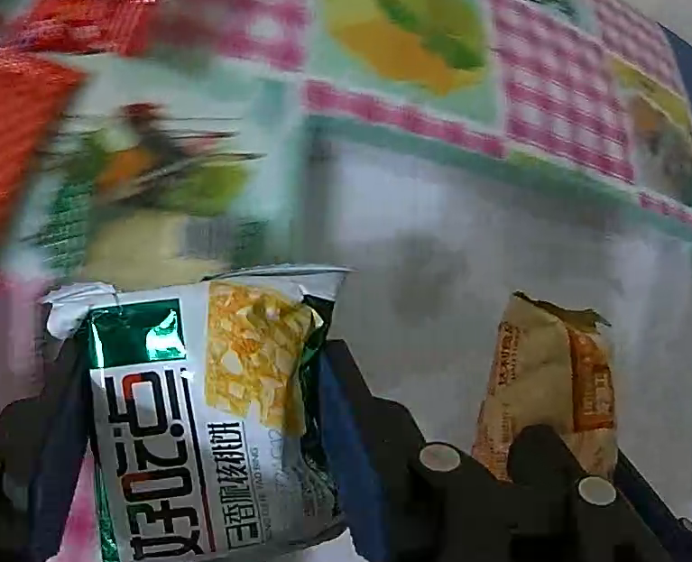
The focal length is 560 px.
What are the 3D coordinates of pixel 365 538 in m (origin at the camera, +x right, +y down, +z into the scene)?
(0.005, 0.041, 0.082)

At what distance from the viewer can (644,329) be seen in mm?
313

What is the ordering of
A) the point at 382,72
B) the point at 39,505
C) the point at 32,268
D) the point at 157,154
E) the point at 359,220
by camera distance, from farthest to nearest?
the point at 382,72 > the point at 359,220 > the point at 157,154 > the point at 32,268 > the point at 39,505

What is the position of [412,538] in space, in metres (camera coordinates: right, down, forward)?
(0.012, 0.037, 0.075)

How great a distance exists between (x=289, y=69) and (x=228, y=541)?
223 millimetres

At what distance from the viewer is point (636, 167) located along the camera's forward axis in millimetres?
357

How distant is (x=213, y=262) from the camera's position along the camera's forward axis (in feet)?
0.649

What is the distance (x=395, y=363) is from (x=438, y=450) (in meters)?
0.148

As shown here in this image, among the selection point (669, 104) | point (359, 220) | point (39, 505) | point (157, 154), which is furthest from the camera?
point (669, 104)

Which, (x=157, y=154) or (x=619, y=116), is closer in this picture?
(x=157, y=154)

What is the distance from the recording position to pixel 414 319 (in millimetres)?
246

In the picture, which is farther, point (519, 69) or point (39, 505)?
point (519, 69)

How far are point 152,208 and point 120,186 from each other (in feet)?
0.100

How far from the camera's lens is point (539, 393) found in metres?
0.161

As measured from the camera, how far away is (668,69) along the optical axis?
0.435 metres

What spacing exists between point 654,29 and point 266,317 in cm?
53.8

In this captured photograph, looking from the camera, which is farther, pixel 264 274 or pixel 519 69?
pixel 519 69

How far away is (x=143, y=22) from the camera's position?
19.4cm

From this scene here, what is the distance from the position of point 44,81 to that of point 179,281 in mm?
112

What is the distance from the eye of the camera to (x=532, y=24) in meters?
0.350

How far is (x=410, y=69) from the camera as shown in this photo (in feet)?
0.950

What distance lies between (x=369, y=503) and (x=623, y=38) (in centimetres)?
47.0

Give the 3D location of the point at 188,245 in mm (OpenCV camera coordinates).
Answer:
(-57, -13, 196)
